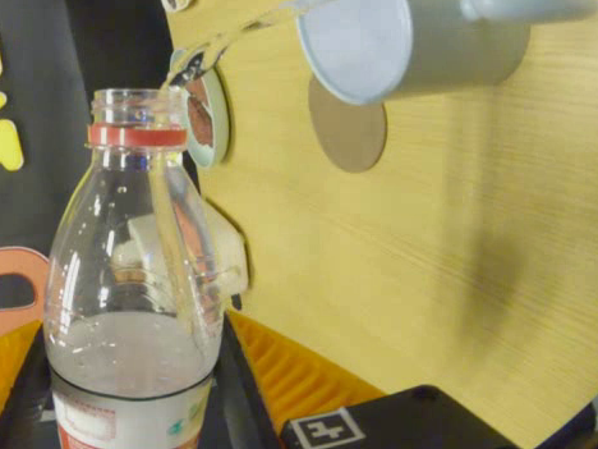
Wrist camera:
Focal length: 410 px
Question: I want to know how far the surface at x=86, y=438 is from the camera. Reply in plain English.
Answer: Its depth is about 0.105 m.

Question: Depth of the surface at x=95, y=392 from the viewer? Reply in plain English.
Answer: I'd say 0.099 m.

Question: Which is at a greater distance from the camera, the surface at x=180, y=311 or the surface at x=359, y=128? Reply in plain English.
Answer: The surface at x=359, y=128 is deeper.

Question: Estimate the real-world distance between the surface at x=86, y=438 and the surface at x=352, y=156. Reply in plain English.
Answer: Just about 0.316 m.

